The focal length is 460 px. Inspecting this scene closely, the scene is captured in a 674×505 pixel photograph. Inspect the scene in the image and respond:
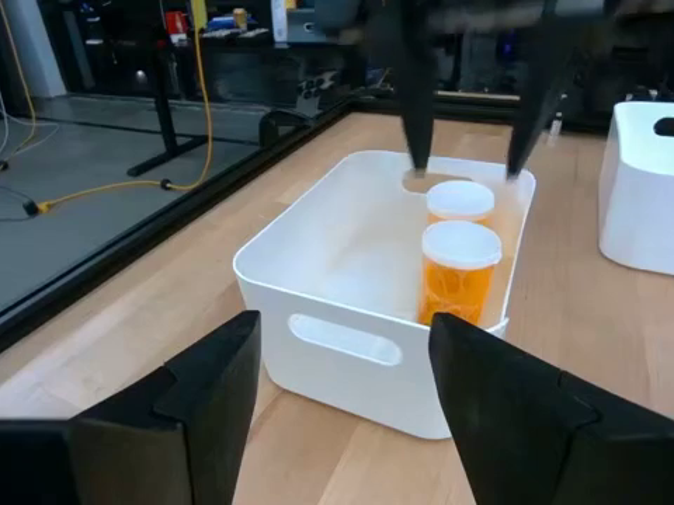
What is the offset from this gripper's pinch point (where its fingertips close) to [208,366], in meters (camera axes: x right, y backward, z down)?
(-0.024, 0.036, -0.001)

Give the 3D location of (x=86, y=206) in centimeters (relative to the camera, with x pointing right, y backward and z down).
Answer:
(-137.1, -239.3, -25.0)

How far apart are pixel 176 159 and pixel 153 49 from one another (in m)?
0.914

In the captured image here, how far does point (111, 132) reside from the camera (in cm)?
354.7

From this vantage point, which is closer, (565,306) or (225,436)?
(225,436)

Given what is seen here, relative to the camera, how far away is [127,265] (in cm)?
38.5

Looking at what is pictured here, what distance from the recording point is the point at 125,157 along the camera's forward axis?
304.6cm

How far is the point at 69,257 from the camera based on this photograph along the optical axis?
195.7 centimetres

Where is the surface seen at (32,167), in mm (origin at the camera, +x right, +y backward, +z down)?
(-2063, -2939, -577)

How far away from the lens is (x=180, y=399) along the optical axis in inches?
2.47

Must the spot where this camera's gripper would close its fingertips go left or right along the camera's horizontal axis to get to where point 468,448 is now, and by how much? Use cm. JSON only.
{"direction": "right", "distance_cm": 2.2}

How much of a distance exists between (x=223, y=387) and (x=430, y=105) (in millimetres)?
227

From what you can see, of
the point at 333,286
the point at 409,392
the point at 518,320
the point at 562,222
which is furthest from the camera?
the point at 562,222

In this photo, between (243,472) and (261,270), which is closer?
(243,472)

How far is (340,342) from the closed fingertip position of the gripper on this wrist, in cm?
12.2

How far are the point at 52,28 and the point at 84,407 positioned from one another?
4.881 m

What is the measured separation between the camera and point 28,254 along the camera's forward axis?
1.992 meters

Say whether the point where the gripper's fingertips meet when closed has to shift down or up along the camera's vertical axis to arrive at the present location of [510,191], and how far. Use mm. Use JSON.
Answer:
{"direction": "up", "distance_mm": 64}

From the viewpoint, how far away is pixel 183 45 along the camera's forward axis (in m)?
2.189

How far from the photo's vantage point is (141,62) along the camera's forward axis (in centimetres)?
232.4

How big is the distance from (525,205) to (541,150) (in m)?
0.333

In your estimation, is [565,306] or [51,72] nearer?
[565,306]

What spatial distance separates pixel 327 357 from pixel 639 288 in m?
0.255

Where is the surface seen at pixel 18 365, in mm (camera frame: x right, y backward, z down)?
(-210, -283, 75)

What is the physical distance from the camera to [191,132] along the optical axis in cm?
337.3

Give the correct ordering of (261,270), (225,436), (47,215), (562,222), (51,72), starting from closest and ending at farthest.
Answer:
(225,436)
(261,270)
(562,222)
(47,215)
(51,72)
